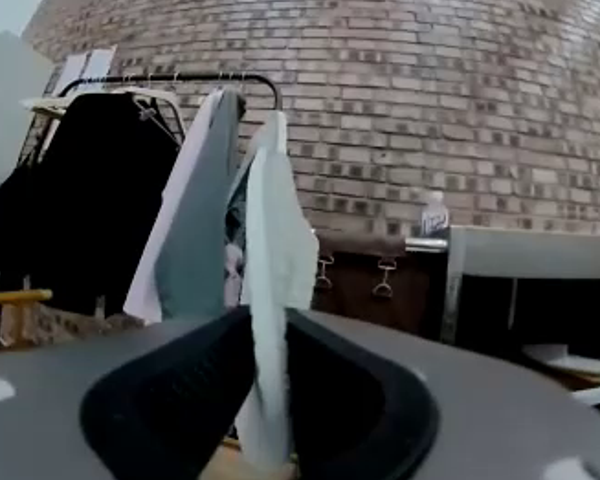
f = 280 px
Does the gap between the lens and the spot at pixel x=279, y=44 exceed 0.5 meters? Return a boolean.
True

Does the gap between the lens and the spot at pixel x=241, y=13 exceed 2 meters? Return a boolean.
False

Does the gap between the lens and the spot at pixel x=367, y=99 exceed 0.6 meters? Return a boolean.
True

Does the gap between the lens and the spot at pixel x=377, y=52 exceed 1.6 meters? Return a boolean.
False

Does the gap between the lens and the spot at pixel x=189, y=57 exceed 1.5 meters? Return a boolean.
False

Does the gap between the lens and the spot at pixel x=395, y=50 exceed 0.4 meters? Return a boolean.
True

